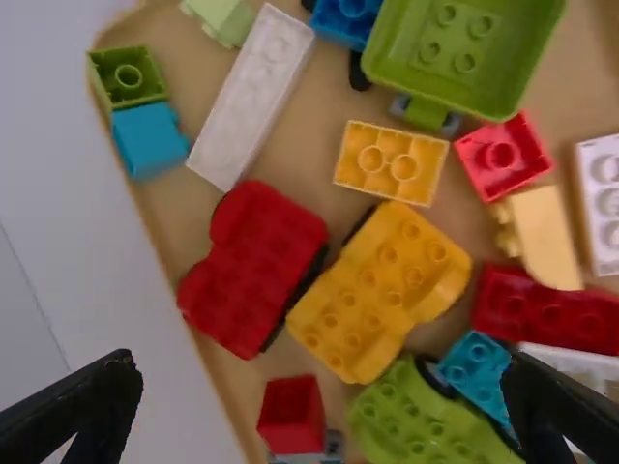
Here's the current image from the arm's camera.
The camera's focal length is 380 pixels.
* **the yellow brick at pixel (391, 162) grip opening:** 1.3 inches
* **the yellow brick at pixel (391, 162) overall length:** 1.9 inches
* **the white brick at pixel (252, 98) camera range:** 7.9 inches
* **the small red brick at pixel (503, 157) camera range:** 6.9 inches
